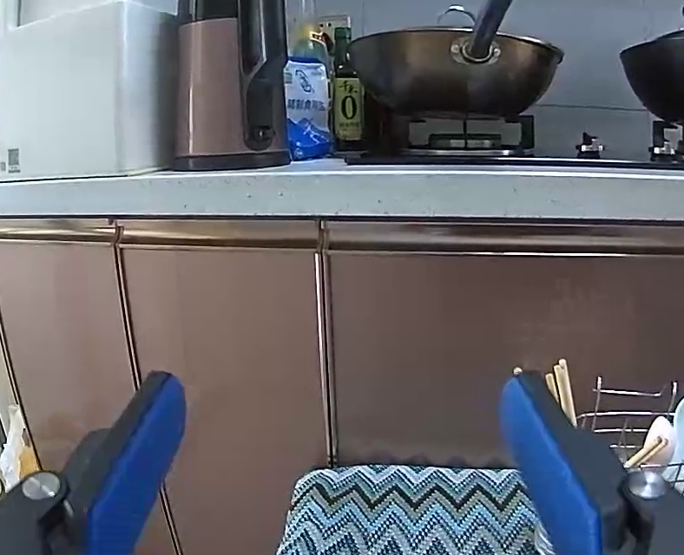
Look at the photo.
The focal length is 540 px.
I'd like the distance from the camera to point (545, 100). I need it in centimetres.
The depth is 99.3 cm.
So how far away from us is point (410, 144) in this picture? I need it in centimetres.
About 89.3 cm.
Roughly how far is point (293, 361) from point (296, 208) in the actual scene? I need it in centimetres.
Estimated: 17.9 cm.
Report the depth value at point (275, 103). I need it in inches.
23.3 in.
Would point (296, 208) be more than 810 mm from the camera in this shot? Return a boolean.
False
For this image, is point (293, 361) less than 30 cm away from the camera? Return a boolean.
False
